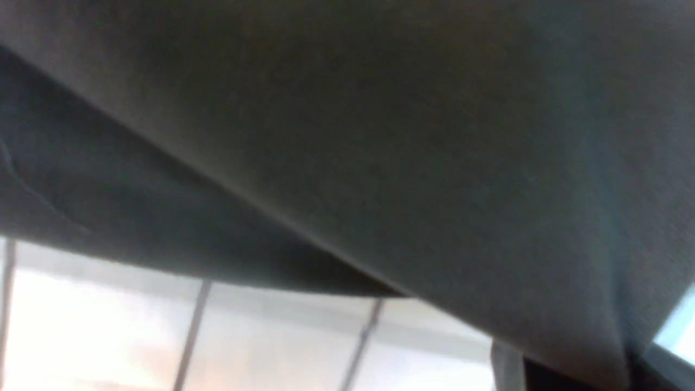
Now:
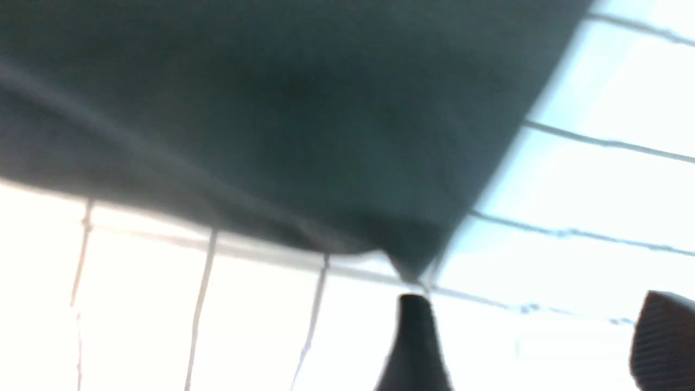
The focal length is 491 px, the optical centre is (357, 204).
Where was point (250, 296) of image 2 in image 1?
out of view
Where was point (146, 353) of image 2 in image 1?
out of view
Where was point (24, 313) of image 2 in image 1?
out of view
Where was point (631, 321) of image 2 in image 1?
out of view
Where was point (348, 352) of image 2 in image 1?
out of view
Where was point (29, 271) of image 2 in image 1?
out of view
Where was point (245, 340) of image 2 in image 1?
out of view
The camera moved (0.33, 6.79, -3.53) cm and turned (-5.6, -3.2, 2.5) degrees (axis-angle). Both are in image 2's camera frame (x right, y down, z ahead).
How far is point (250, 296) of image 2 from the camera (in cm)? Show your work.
Match in image 1: out of view, so can't triangulate
Depth ≈ 20.8 cm
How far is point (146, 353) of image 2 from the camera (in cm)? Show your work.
Match in image 1: out of view, so can't triangulate
Depth ≈ 21.7 cm
